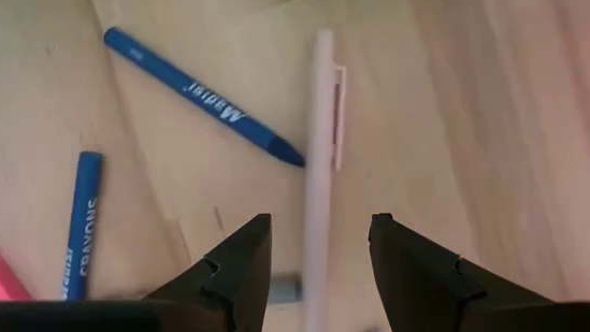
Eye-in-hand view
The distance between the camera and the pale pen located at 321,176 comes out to 13 centimetres.
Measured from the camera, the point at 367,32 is 13 centimetres away.
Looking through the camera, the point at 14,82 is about 14 centimetres away.
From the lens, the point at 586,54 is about 13 centimetres away.
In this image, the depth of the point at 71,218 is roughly 13 centimetres.
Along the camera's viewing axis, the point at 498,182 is 13 centimetres out.
